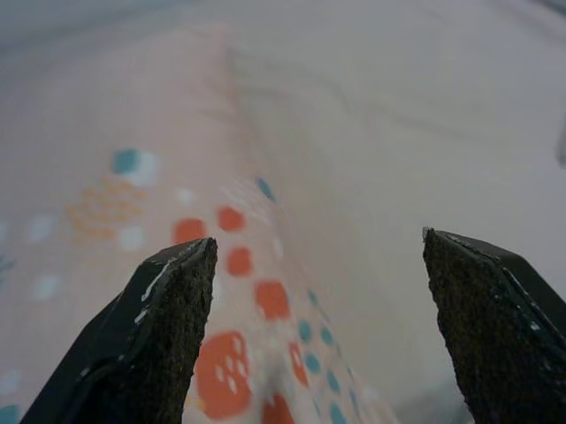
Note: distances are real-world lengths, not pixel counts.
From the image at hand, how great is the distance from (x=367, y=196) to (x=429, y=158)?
0.106m

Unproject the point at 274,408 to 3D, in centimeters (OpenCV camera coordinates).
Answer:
(-0.7, 11.8, 21.8)

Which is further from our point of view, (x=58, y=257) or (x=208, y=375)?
(x=58, y=257)

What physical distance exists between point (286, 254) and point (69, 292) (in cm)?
15.9

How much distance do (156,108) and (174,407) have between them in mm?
326

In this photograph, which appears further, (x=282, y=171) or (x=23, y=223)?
(x=282, y=171)

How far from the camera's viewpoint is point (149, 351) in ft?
0.213

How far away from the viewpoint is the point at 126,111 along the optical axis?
1.120ft

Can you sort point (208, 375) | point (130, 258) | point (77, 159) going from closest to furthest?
1. point (208, 375)
2. point (130, 258)
3. point (77, 159)

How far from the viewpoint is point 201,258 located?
0.099 m

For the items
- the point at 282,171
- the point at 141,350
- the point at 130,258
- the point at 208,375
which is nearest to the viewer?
the point at 141,350

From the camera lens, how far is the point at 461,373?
0.086 metres

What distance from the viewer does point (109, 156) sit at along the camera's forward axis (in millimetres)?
303

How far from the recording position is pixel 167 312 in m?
0.073

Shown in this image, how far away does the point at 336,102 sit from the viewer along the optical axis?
21.56 inches

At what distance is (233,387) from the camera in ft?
0.717

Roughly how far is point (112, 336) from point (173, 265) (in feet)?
0.074

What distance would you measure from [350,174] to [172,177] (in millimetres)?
249

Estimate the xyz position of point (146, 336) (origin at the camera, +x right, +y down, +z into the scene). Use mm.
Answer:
(-25, 22, 64)

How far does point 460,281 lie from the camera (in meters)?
0.087

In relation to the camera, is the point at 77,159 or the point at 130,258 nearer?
the point at 130,258

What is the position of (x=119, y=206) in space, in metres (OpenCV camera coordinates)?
(-0.128, -0.006, 0.276)

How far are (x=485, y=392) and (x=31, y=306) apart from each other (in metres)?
0.280
